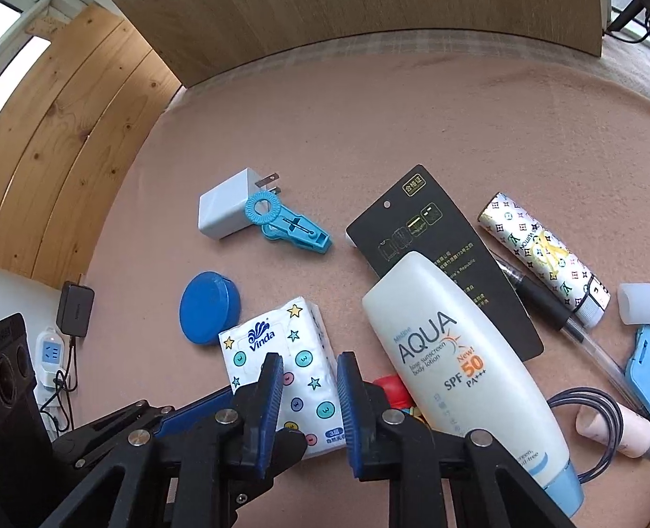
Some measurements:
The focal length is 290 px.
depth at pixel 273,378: 9.9cm
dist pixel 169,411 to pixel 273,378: 7.8cm
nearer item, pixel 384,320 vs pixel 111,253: pixel 384,320
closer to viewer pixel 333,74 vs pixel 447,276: pixel 447,276
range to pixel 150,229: 26.3cm
